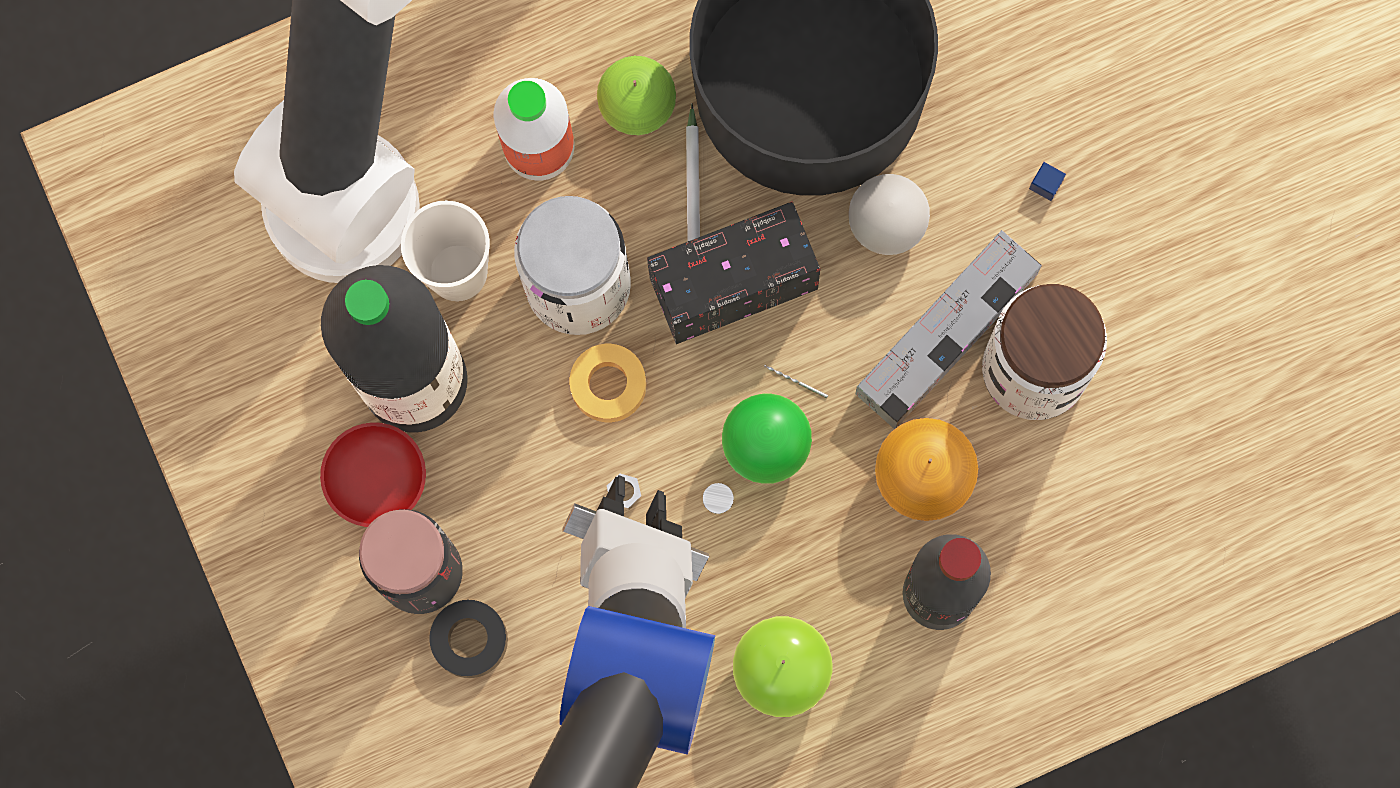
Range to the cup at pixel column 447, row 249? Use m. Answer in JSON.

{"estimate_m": 2.38}

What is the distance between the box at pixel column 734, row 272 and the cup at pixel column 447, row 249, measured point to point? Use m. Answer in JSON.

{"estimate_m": 0.25}

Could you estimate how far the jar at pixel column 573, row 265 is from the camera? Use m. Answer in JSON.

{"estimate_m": 2.23}

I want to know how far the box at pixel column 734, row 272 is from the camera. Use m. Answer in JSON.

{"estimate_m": 2.30}

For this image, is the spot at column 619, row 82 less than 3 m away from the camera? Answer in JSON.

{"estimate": true}

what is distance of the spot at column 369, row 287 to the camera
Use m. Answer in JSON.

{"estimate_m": 2.06}

